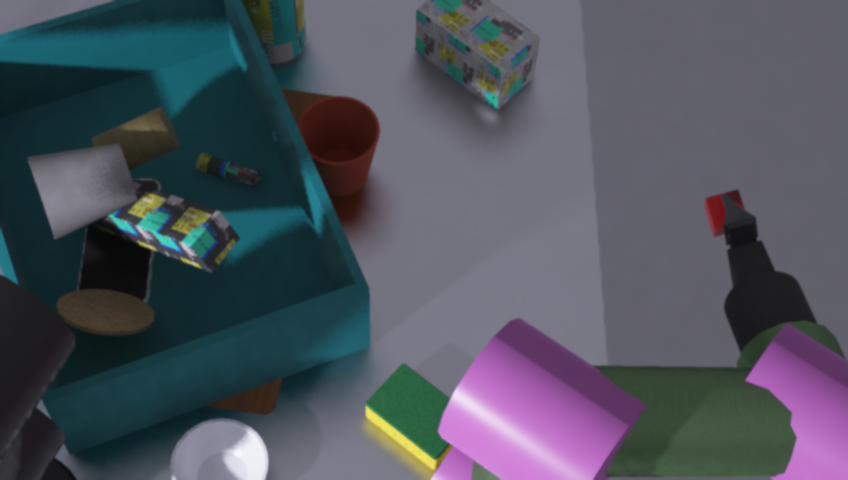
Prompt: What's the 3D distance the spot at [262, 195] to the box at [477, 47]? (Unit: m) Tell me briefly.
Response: Roughly 0.27 metres in a straight line.

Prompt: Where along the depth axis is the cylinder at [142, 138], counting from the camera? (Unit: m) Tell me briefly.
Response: Approximately 1.39 metres.

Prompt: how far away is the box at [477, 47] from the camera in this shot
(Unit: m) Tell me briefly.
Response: I'd say 1.50 metres.

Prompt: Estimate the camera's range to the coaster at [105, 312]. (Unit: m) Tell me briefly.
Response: Somewhere near 1.36 metres.

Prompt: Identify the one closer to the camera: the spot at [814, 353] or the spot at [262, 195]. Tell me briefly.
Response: Pretty sure it's the spot at [814, 353].

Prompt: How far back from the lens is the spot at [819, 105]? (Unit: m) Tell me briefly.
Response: Roughly 2.61 metres.

